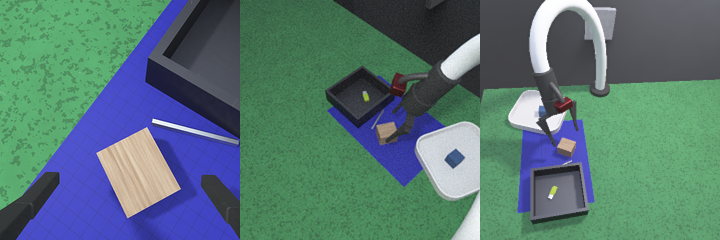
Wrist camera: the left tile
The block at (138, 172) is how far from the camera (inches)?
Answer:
Close to 6.5 in.
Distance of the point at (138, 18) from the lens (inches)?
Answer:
About 9.5 in from the camera.
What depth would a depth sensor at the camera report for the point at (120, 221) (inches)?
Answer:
Approximately 7.6 in.
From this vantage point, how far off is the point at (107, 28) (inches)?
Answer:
Depth: 9.4 in.
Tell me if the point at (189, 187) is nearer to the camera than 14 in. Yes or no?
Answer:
Yes.
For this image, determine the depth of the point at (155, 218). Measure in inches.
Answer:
Roughly 7.6 in.
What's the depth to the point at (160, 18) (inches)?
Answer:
About 9.4 in from the camera.
